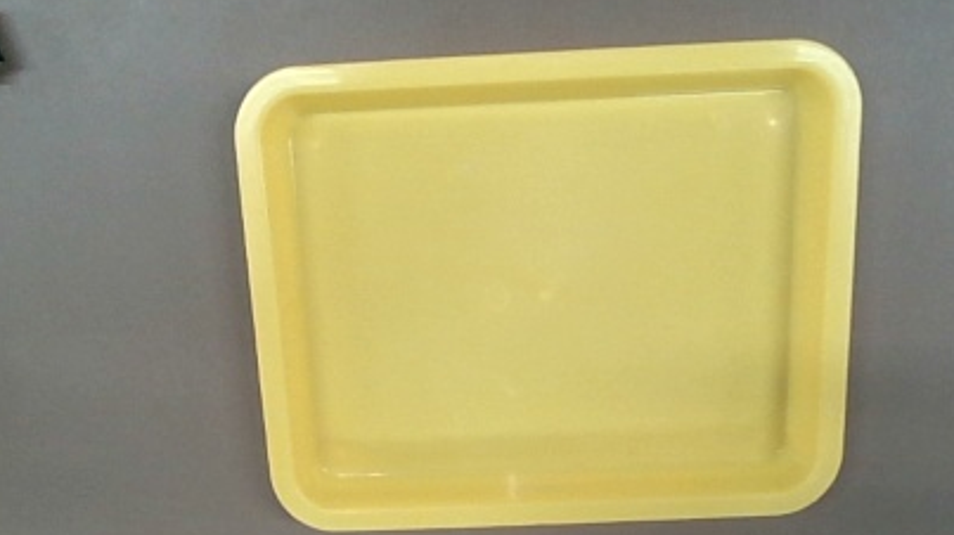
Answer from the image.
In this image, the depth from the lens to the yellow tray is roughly 53.3 cm.
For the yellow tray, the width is 33.0 cm.
